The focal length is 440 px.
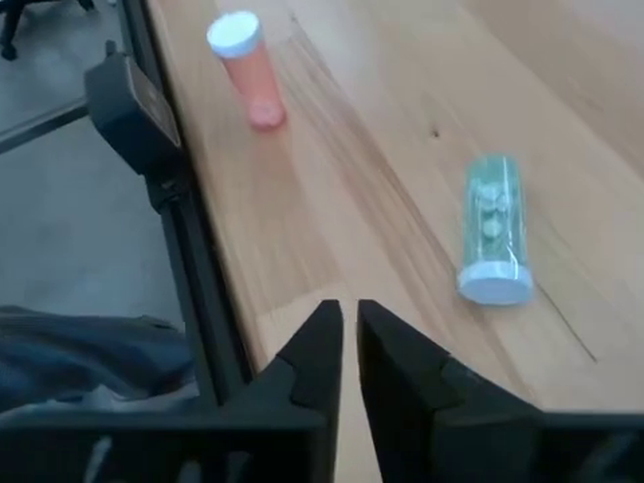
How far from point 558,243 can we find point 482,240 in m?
0.041

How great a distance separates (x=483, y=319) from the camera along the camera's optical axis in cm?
18.0

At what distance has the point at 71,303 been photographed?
3.321ft

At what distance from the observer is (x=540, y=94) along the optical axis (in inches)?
8.93

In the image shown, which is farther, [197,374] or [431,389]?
[197,374]

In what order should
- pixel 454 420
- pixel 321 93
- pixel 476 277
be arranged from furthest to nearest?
pixel 321 93, pixel 476 277, pixel 454 420

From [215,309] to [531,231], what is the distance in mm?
149

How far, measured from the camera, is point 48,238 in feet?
3.722

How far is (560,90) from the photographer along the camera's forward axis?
225 millimetres

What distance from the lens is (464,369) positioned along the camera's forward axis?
67 mm

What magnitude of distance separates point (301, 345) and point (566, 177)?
0.179 m

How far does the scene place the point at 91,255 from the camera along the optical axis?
1071 mm

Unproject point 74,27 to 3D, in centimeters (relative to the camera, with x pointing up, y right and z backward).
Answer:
(79.7, -92.4, -158.3)

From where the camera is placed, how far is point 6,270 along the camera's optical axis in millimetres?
1115

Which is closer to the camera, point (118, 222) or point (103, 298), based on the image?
point (103, 298)

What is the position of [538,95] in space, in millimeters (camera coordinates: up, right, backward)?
(76, 113, -227)

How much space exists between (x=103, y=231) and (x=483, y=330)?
3.668 ft
